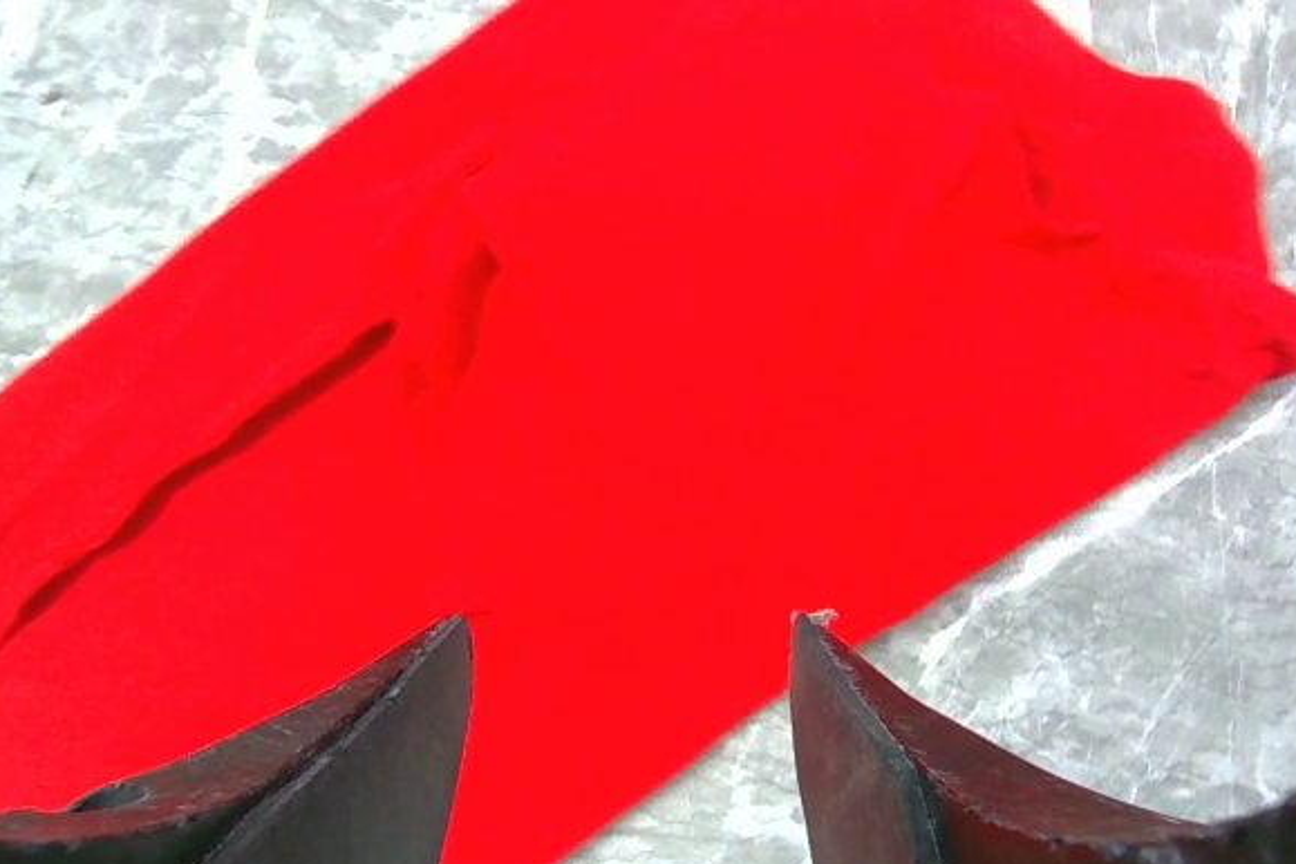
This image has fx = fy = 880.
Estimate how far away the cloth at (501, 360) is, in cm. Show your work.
Physical size ≈ 27.3 cm
Edge pixels: (344, 128), (743, 717)
Apparent size = sqrt((743 - 344)^2 + (717 - 128)^2) = 711 px
Distance from the camera = focal length * physical size / apparent size = 880 * 27.3 / 711 = 33.8 cm
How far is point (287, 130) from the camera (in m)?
0.362
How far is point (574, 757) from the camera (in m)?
0.309
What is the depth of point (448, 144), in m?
0.340
